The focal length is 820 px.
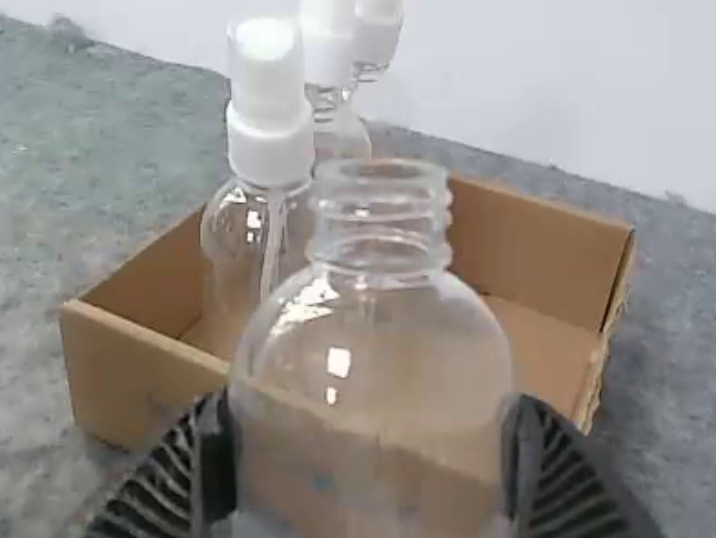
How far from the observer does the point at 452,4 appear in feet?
1.49

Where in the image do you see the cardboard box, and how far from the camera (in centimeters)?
(128, 356), 25.5 centimeters

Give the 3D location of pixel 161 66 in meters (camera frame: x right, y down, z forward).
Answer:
(-0.128, -0.132, 0.542)

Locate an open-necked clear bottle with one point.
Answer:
(370, 356)

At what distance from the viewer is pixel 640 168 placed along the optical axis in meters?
0.45

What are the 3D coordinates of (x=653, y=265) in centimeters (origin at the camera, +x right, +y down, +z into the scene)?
(14.5, -0.2, 39.6)

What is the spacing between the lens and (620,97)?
17.22 inches

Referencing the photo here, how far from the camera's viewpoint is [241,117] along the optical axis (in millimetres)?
209

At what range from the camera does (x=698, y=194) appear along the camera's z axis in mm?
444

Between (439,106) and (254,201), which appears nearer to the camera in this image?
(254,201)

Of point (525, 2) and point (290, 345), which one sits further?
point (525, 2)

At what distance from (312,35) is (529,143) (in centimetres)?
24.5

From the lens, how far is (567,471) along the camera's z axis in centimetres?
10.5

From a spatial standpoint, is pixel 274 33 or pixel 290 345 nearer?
pixel 290 345

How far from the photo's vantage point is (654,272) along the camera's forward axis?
392mm

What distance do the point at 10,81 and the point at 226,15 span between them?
0.14 meters

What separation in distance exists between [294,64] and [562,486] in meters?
0.13

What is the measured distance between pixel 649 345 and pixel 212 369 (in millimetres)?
195

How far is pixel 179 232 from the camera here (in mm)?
311
